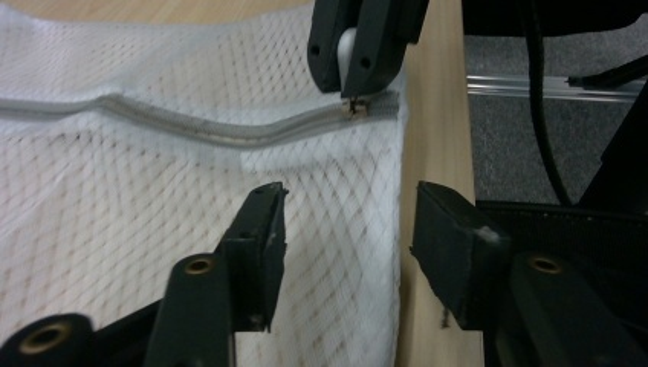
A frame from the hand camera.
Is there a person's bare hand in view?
No, only black grippers are visible.
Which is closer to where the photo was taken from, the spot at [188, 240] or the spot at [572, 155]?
spot at [188, 240]
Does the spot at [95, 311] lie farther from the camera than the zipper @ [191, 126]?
no
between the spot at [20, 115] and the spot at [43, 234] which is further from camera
spot at [20, 115]
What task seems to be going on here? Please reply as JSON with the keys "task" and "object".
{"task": "working a zipper with a robot gripper", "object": "white mesh bag"}
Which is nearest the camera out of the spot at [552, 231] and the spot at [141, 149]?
spot at [141, 149]
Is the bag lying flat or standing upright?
The bag is lying flat on the surface.
